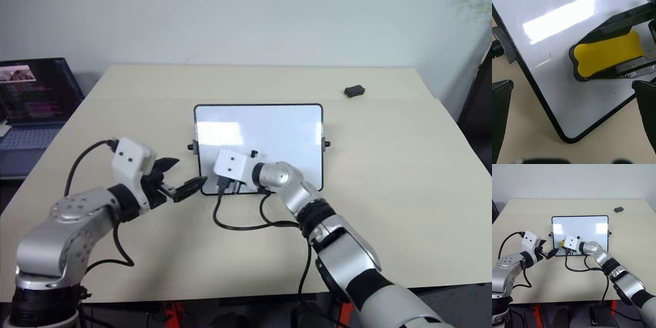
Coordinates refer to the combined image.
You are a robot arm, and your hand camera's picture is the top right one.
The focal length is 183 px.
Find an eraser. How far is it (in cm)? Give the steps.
Position in the image: (609, 53)
Edge pixels: (573, 64), (640, 47)
Size in pixels = √((640 - 573)² + (64 - 47)²) = 69 px
Actual size ≈ 5.8 cm
Distance = focal length · actual size / size in pixels = 183 · 5.8 / 69 = 15.4 cm
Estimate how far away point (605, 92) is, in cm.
17.2
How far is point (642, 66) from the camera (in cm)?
14.7
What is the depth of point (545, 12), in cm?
15.4
